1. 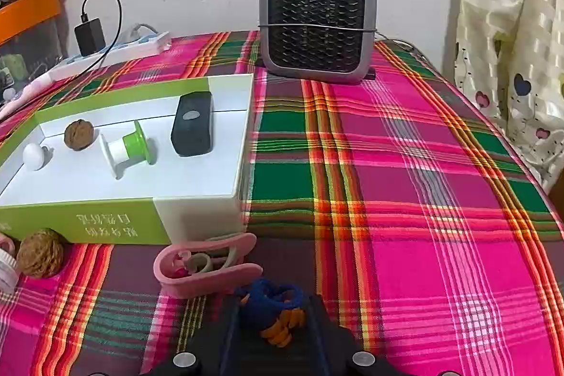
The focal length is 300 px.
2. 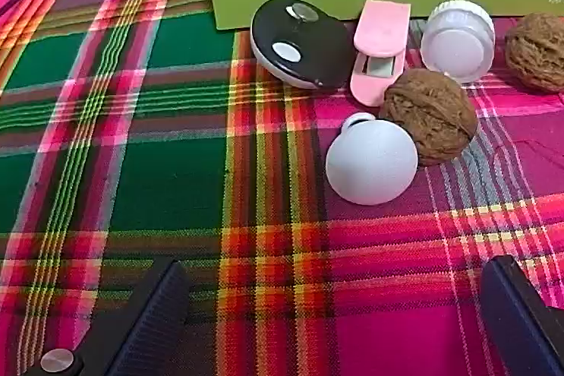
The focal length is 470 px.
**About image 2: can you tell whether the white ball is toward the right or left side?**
right

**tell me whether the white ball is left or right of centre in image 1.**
left

